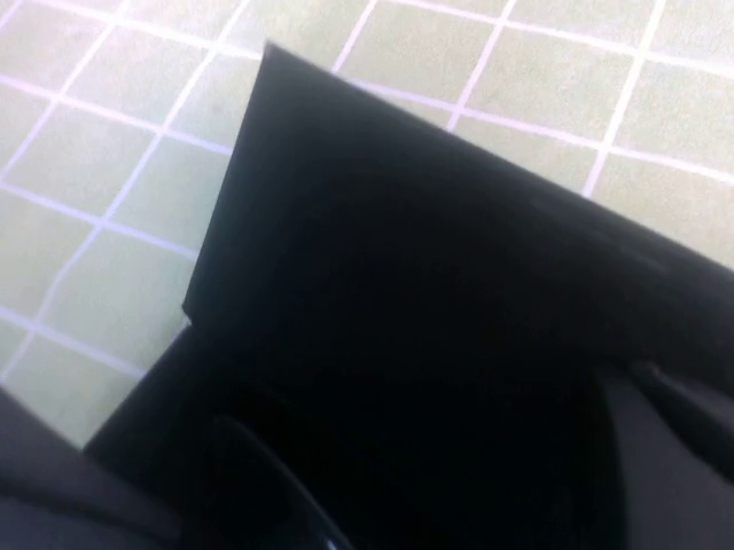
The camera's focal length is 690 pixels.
The point at (79, 76) appears at a camera distance of 26 cm.
The point at (18, 123) appears at a camera distance of 26 cm.
The point at (710, 166) appears at a camera distance of 20 cm.
The point at (95, 343) appears at a camera distance of 21 cm.
The point at (30, 371) appears at a camera distance of 21 cm.
The point at (122, 343) appears at a camera distance of 21 cm.
In this image, the depth of the point at (83, 315) is roughly 22 cm.
